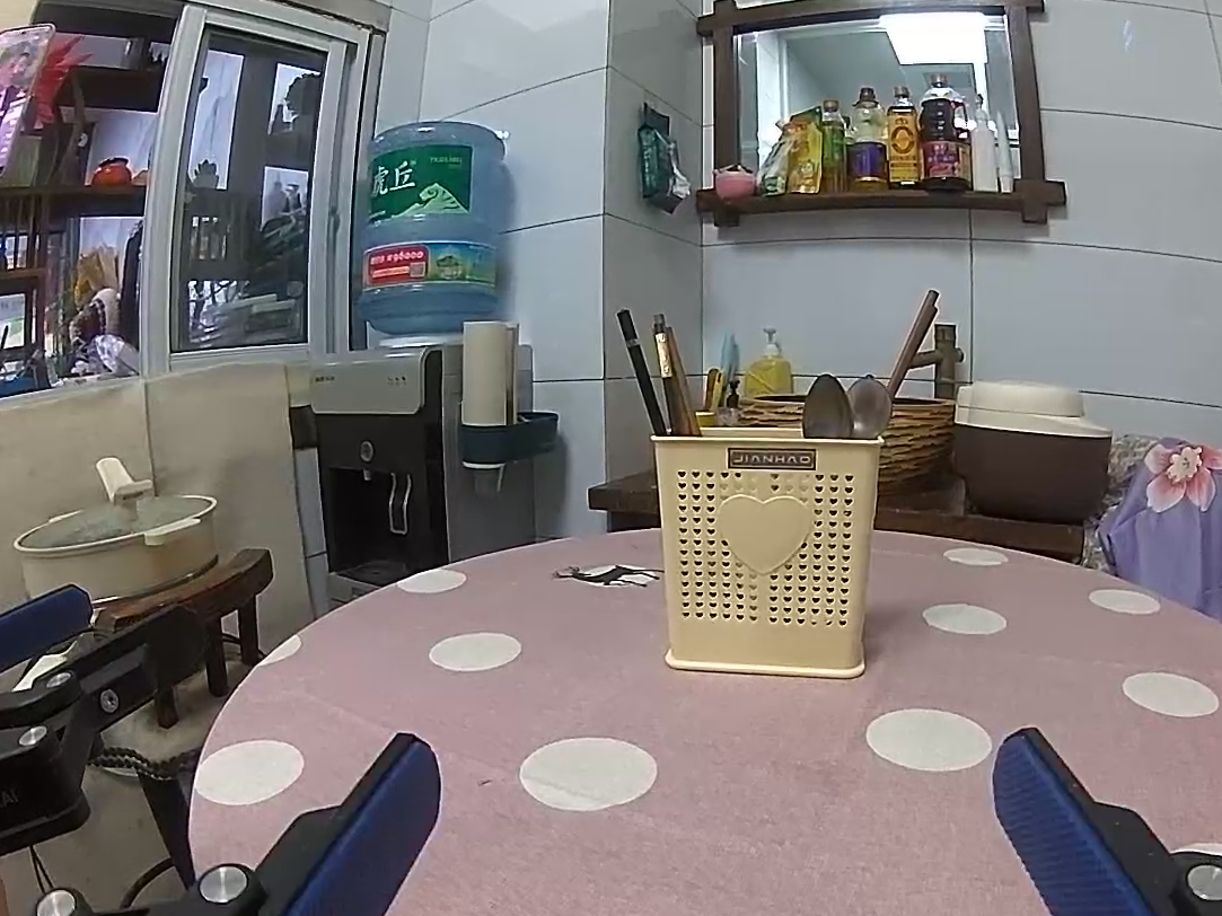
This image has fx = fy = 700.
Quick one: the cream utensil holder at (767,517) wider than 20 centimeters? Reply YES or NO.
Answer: NO
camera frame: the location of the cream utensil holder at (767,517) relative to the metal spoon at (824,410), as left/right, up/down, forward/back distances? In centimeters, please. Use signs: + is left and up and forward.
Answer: [3.7, -6.9, -1.2]
